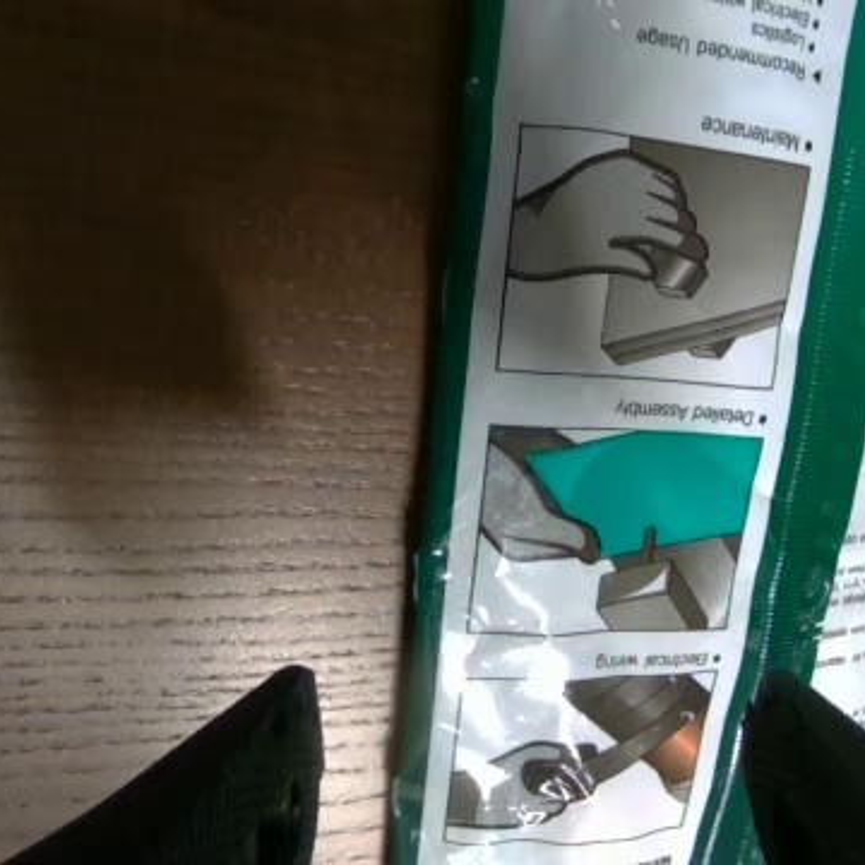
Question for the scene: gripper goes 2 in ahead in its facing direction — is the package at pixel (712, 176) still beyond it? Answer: yes
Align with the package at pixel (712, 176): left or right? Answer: right
